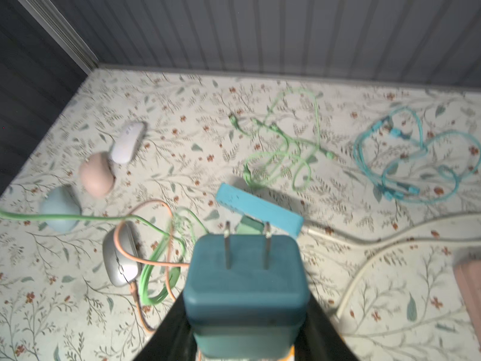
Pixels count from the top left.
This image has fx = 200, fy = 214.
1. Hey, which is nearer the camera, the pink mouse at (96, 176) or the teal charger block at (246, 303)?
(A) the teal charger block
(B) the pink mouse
(A)
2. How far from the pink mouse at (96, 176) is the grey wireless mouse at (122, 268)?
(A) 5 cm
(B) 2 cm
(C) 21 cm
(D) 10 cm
(C)
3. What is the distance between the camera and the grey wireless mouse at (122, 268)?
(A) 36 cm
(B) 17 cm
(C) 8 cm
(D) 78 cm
(A)
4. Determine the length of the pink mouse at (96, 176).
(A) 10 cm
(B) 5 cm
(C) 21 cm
(A)
